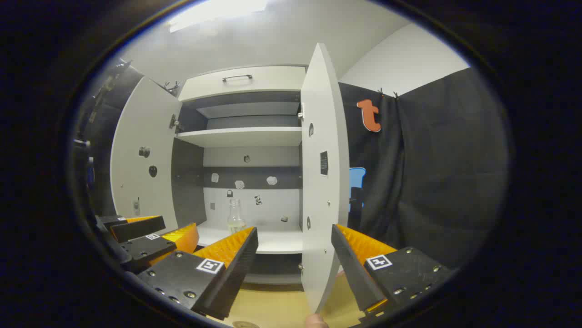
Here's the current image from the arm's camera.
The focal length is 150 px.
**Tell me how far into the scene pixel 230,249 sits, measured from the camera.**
Pixel 230,249 sits about 9.3 centimetres away.

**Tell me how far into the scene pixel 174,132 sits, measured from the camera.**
Pixel 174,132 sits about 38.5 centimetres away.

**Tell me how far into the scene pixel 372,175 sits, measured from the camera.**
Pixel 372,175 sits about 84.3 centimetres away.

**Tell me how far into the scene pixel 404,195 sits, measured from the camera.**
Pixel 404,195 sits about 81.3 centimetres away.

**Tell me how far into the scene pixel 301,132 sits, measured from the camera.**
Pixel 301,132 sits about 47.8 centimetres away.

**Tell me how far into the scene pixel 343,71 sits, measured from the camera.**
Pixel 343,71 sits about 153.3 centimetres away.

